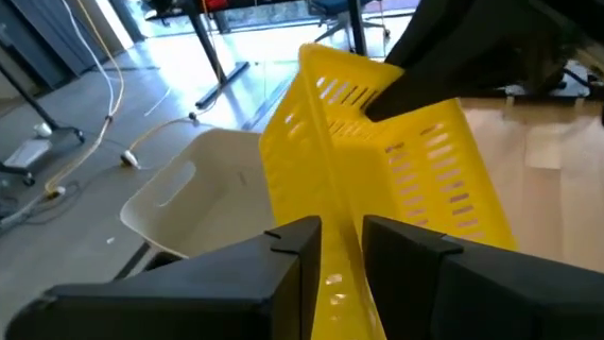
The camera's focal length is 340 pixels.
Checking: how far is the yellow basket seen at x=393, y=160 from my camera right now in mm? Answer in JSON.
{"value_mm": 245}
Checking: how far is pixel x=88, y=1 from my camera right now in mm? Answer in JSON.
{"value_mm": 3659}
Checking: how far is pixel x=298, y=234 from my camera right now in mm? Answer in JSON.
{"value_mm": 83}
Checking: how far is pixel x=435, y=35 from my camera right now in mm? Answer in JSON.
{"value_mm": 194}
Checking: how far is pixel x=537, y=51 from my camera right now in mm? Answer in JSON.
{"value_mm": 159}
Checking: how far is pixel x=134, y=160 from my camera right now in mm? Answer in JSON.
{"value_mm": 2260}
